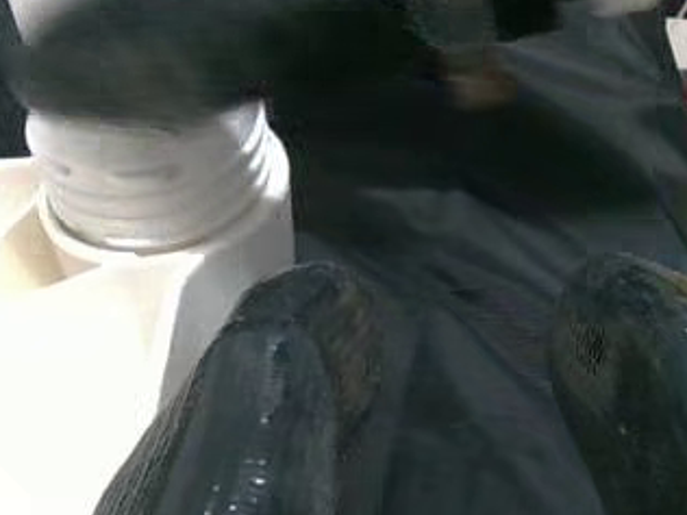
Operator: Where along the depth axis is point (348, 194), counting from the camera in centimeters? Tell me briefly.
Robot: Depth: 24.8 cm.
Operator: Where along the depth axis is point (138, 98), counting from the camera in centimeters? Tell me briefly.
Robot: Depth: 14.2 cm.
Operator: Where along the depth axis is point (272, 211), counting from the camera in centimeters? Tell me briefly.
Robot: Depth: 18.4 cm.
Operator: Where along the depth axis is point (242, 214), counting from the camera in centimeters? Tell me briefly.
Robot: Depth: 17.7 cm.
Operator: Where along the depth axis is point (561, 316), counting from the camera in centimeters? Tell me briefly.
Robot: Depth: 10.0 cm.
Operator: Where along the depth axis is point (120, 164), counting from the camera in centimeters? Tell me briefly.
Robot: Depth: 15.8 cm.
